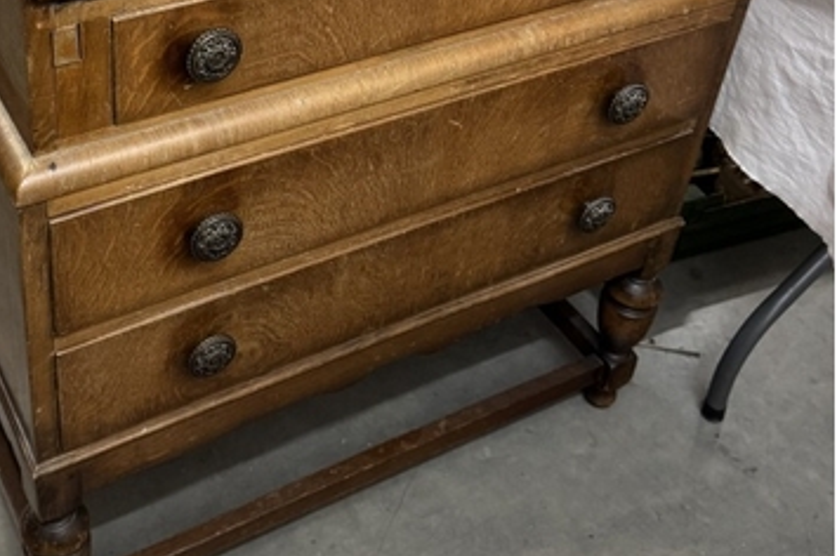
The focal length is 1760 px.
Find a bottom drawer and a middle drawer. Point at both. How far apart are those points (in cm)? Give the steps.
Bottom drawer: at (359, 290), depth ≈ 181.8 cm
Middle drawer: at (366, 175), depth ≈ 172.4 cm
Gap across the image ≈ 12.4 cm
Depth gap = 181.8 - 172.4 = 9.4 cm
Distance = √(gap across the image² + depth gap²) = √(12.4² + 9.4²) = 15.6 cm
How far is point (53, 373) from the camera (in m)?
1.64
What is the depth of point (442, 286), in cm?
189.1
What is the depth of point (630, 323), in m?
2.16
